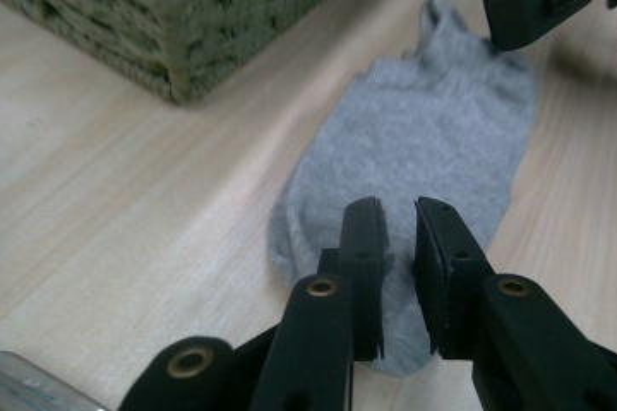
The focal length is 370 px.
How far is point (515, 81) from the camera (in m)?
0.18
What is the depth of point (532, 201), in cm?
16.7
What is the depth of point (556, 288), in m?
0.15
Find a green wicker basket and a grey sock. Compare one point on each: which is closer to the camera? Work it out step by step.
Green wicker basket: pixel (175, 43), depth ≈ 11.5 cm
Grey sock: pixel (424, 136), depth ≈ 15.5 cm
Comparison: 11.5 < 15.5
Closer: green wicker basket
